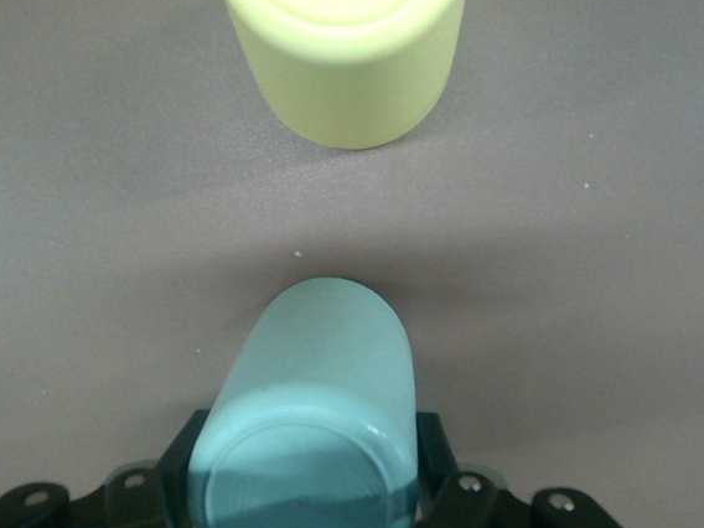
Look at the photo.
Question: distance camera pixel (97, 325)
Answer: It's roughly 19.1 centimeters from the lens.

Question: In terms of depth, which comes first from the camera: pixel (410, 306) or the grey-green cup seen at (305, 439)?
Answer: That would be the grey-green cup seen at (305, 439).

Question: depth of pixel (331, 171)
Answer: About 18.2 centimeters.

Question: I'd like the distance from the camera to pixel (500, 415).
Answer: The depth is 19.1 centimeters.

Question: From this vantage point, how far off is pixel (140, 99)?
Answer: It's 18.1 centimeters away.

